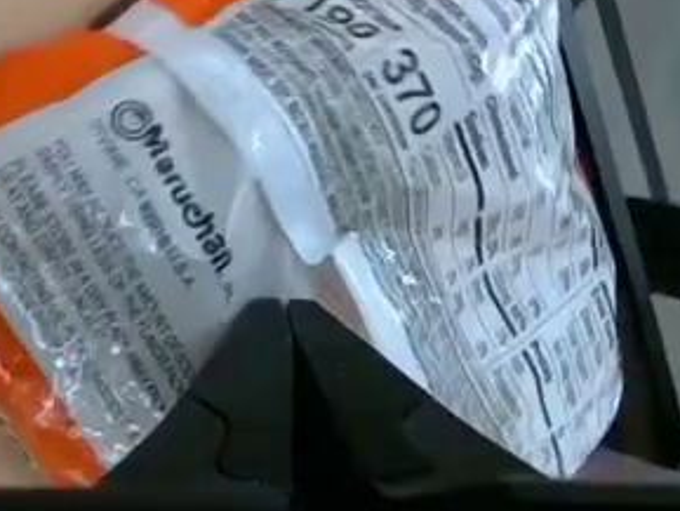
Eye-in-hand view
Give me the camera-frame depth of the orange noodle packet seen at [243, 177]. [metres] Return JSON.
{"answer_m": 0.100}
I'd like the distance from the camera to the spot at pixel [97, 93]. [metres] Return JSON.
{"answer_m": 0.093}
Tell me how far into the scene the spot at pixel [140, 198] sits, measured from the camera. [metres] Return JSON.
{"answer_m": 0.095}
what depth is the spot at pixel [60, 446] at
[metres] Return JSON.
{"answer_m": 0.099}
